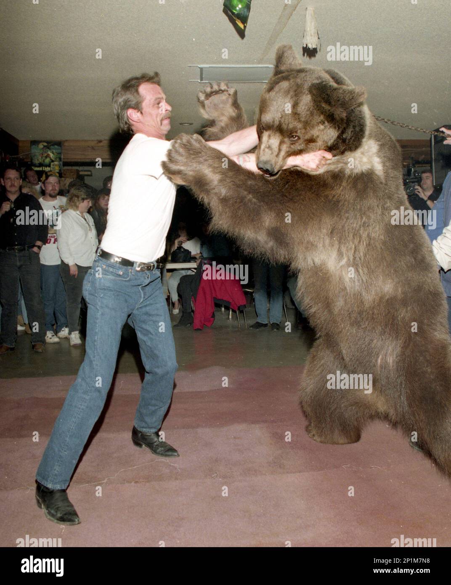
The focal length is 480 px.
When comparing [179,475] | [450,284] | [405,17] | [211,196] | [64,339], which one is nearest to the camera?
[211,196]

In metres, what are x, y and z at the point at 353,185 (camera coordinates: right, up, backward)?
(0.70, 0.59, -2.66)

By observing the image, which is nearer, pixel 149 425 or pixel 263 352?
pixel 149 425

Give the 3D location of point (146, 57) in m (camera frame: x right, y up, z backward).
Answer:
(-1.15, 3.42, -7.01)

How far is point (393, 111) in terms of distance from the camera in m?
9.86

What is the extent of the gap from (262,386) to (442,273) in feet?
7.03

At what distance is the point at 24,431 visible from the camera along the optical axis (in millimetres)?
4008

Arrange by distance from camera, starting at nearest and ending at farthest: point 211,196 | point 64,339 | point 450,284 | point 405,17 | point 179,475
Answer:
point 211,196 → point 179,475 → point 450,284 → point 405,17 → point 64,339

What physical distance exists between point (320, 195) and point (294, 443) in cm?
199

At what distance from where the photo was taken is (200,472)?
326 centimetres

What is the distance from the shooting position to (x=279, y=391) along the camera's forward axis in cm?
496

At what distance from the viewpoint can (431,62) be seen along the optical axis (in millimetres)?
7230

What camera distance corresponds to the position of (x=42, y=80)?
768 centimetres

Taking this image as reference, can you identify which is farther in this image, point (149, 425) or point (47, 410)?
point (47, 410)

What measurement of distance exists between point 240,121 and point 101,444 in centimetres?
263

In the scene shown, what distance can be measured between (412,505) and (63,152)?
1131 cm

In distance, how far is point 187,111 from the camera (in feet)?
32.3

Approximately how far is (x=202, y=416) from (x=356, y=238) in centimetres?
229

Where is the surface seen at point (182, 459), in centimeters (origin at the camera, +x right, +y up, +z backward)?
(-31, -119, -344)

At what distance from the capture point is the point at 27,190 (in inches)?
305

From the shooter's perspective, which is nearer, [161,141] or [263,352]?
[161,141]

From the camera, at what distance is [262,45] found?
22.0 ft

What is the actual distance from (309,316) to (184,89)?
654cm
